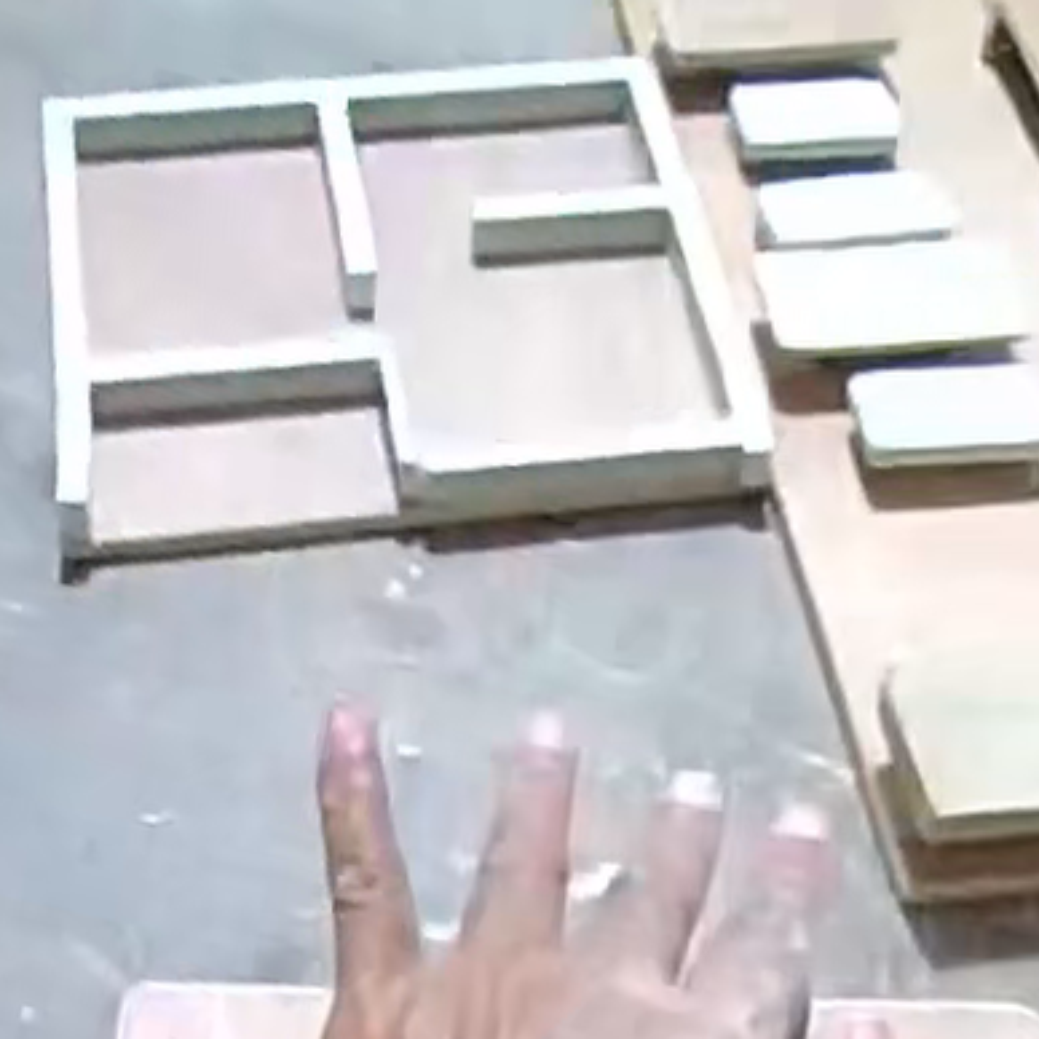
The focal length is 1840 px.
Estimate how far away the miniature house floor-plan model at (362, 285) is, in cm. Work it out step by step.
Endpoints: (49, 340), (721, 262)
Physical size ~ 22.7 cm
Apparent size = sqrt((721 - 49)**2 + (340 - 262)**2) = 677 px
Distance = focal length * physical size / apparent size = 1840 * 22.7 / 677 = 61.7 cm
